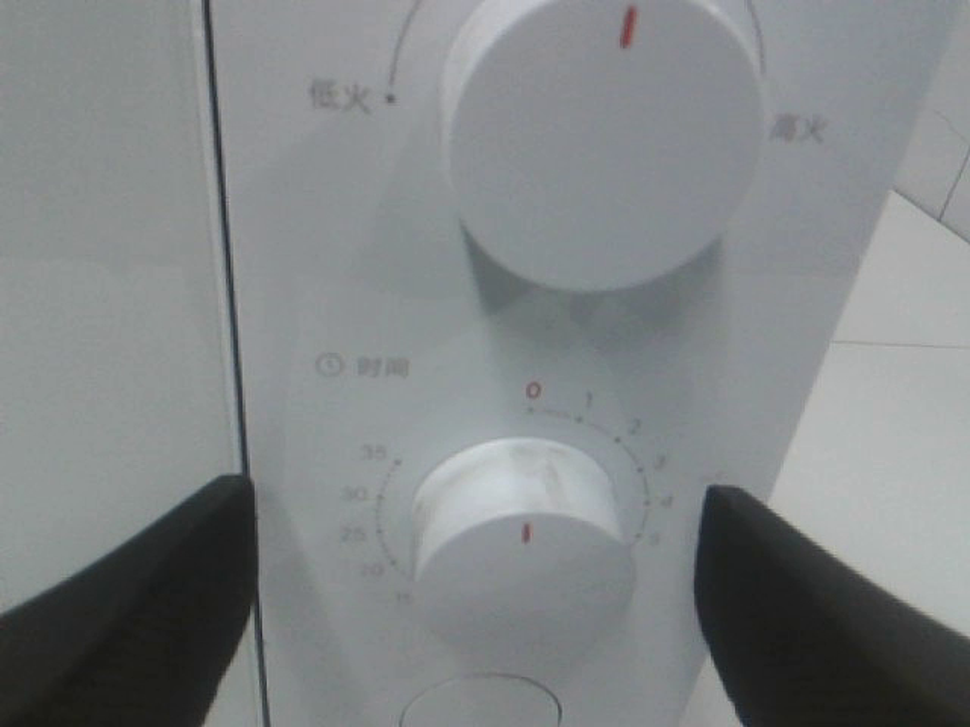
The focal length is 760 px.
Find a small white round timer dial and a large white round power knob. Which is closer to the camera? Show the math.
Small white round timer dial: pixel (523, 530), depth ≈ 11.4 cm
Large white round power knob: pixel (607, 137), depth ≈ 8.4 cm
Compare the depths: 8.4 < 11.4
Closer: large white round power knob
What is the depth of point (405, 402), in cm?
11.9
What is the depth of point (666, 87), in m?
0.082
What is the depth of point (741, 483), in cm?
13.5
